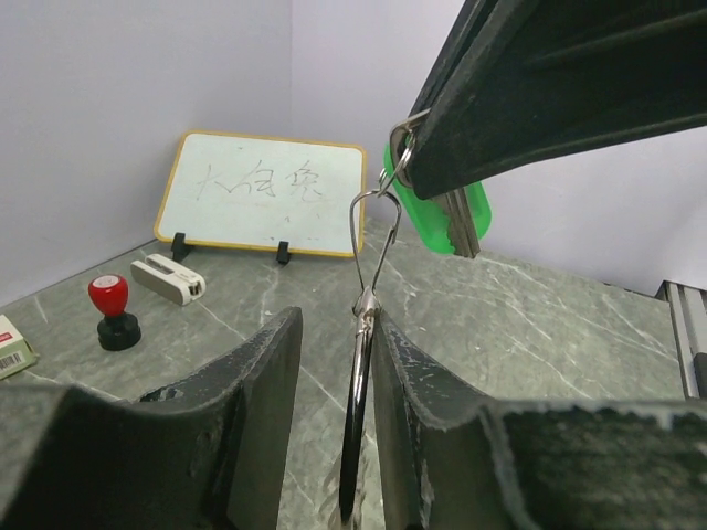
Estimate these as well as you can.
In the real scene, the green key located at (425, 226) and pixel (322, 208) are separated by 54.1 cm, point to point.
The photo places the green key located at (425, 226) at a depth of 12.5 cm.
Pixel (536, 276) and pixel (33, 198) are 68.9 cm apart.
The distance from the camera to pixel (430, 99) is 10.4 cm.
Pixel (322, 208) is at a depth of 65.6 cm.
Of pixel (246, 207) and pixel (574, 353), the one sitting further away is pixel (246, 207).
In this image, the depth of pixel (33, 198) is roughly 52.5 cm.
